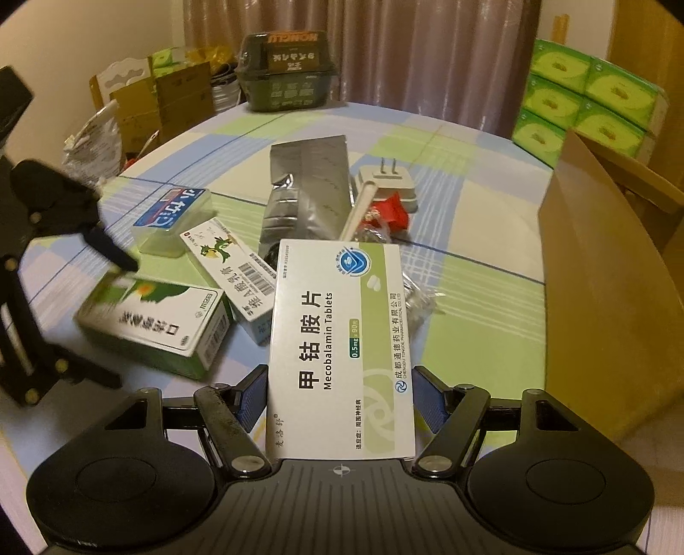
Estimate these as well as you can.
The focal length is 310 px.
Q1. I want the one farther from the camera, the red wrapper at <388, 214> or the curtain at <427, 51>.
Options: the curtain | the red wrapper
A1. the curtain

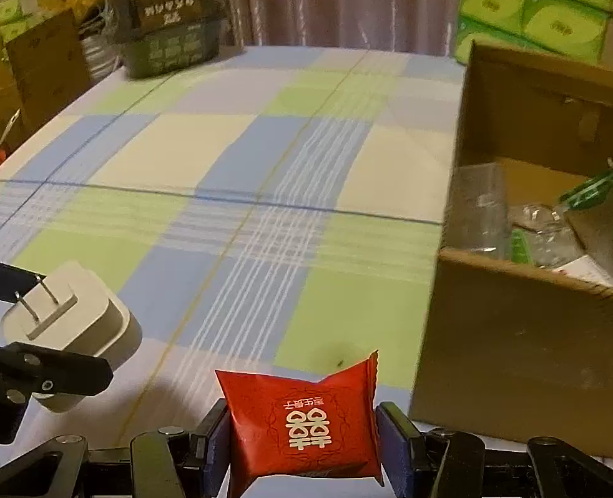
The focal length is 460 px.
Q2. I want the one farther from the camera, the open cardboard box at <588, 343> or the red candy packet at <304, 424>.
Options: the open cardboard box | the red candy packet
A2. the open cardboard box

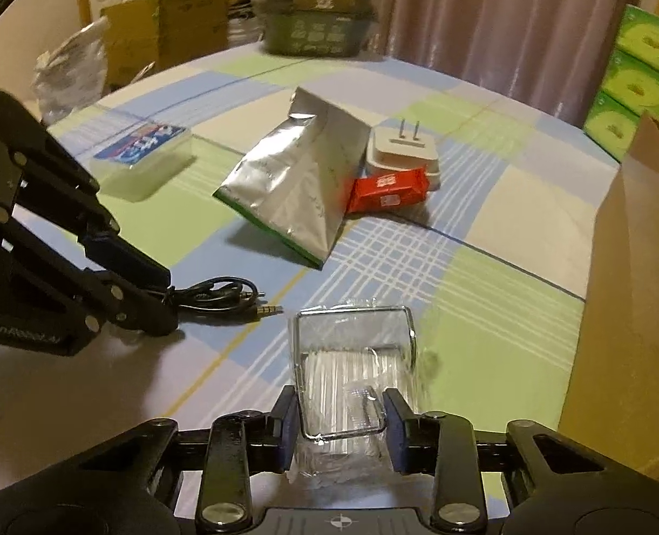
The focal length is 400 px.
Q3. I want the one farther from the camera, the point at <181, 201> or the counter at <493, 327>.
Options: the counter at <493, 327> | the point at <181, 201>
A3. the point at <181, 201>

